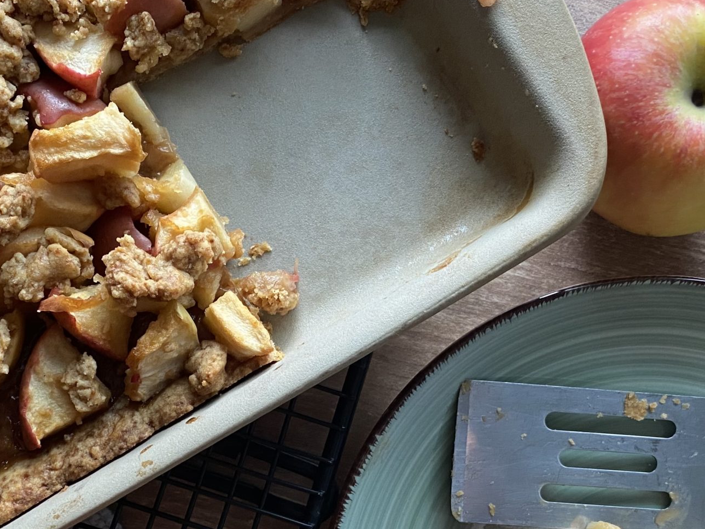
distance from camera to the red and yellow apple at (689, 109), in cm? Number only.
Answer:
39
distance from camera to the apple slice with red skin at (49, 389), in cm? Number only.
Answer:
36
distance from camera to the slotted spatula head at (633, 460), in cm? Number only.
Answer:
41
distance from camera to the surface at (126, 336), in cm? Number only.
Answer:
37
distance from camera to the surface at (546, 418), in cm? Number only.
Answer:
40
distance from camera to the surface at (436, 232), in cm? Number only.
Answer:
40
